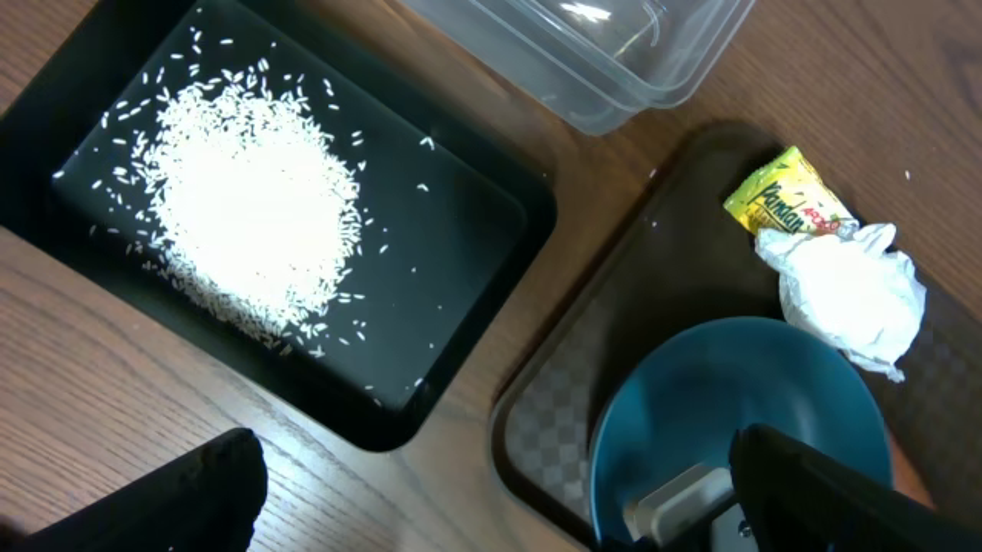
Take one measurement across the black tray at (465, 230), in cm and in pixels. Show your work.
Physical size ≈ 28.4 cm
Edges: (56, 52), (479, 334)
Apparent size = √((479 − 56)² + (334 − 52)²) = 508 px
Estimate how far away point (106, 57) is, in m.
0.285
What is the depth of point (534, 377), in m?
0.326
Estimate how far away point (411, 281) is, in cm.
31.9
